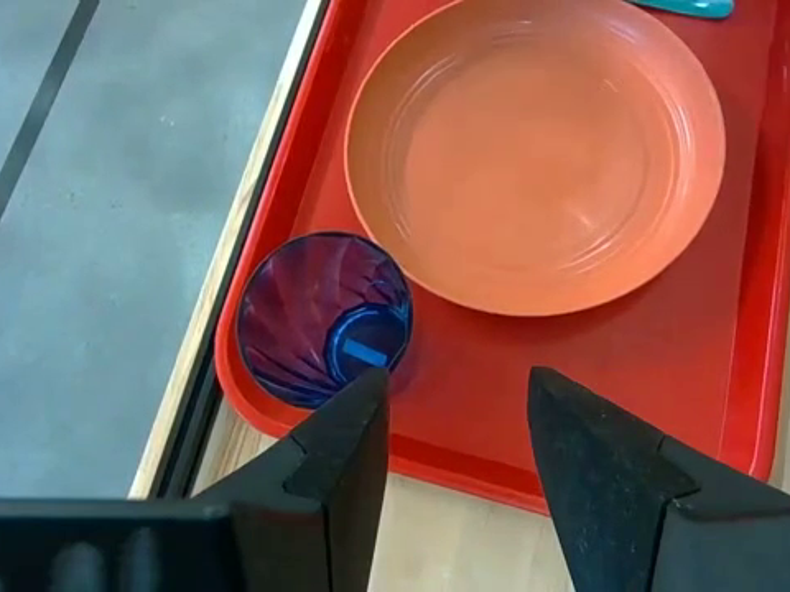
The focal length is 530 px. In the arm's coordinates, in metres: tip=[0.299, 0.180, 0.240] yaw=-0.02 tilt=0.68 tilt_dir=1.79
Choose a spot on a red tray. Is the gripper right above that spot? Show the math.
Red tray: pixel (673, 351)
Spot straight below the gripper: (506, 445)
Gap right in the picture ~ 0.110 m
Gap up in the picture ~ 0.058 m
Picture right, in the arm's axes = (cos(yaw), sin(yaw)) = (cos(-0.02), sin(-0.02)) = (1.000, -0.020)
Picture up, in the arm's axes = (-sin(yaw), cos(yaw)) = (0.020, 1.000)
Move = gap right * picture right + gap up * picture up = 0.110 * (1.000, -0.020) + 0.058 * (0.020, 1.000) = (0.111, 0.056) m
Target = tip + move = (0.299, 0.180) + (0.111, 0.056) = (0.410, 0.236) m
Distance to move = sqrt(0.111**2 + 0.056**2) = 0.124 m
Lined up (within 0.02 m)? 0.124 >= 0.02, so no
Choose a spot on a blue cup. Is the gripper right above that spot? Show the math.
Blue cup: pixel (326, 306)
Spot straight below the gripper: (506, 445)
Gap right in the picture ~ -0.110 m
Gap up in the picture ~ 0.087 m
Picture right, in the arm's axes = (cos(yaw), sin(yaw)) = (cos(-0.02), sin(-0.02)) = (1.000, -0.020)
Picture up, in the arm's axes = (-sin(yaw), cos(yaw)) = (0.020, 1.000)
Move = gap right * picture right + gap up * picture up = -0.110 * (1.000, -0.020) + 0.087 * (0.020, 1.000) = (-0.108, 0.089) m
Target = tip + move = (0.299, 0.180) + (-0.108, 0.089) = (0.191, 0.269) m
Distance to move = sqrt((-0.108)**2 + 0.089**2) = 0.140 m
Lined up (within 0.02 m)? 0.140 >= 0.02, so no
